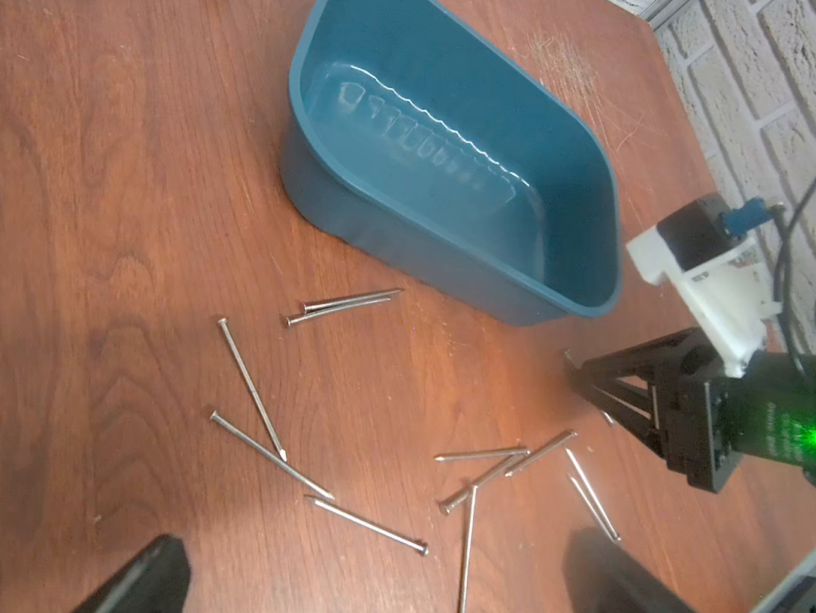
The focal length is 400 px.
how much left or right till im lined up with the nail at (272,433)
Measure in cm. No need to be exact.
6 cm to the left

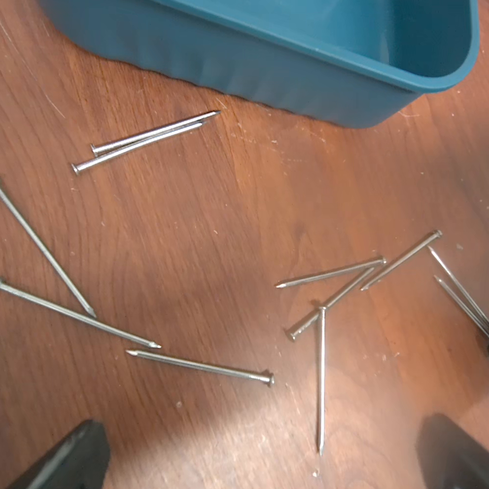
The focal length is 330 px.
how much left or right till im lined up with the teal storage box at (321,28)
Measure in cm. No need to be exact.
4 cm to the right

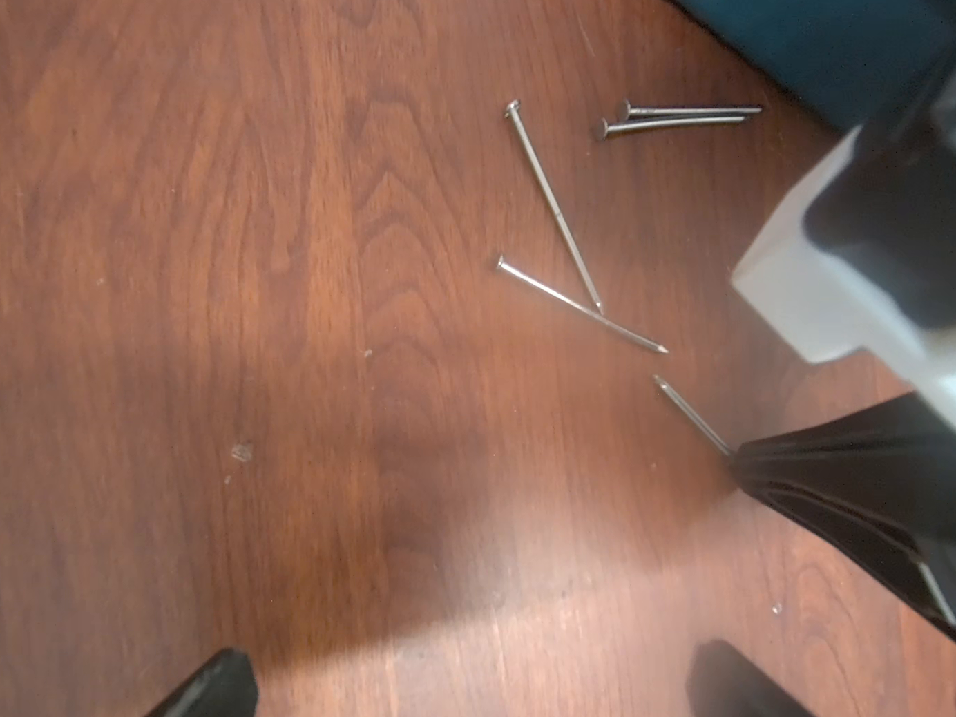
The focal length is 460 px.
how much left or right till im lined up with the nail at (512,109)
Measure in cm. No need to be exact.
1 cm to the right

